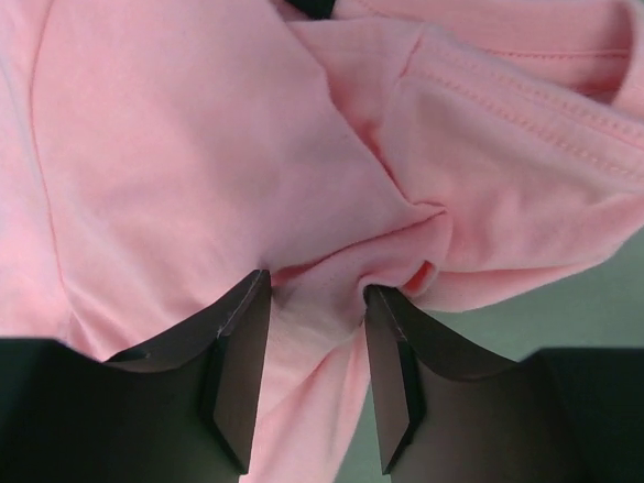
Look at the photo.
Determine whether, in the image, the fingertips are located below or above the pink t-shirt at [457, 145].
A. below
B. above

A.

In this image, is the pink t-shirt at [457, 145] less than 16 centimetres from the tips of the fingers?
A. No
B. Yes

B.

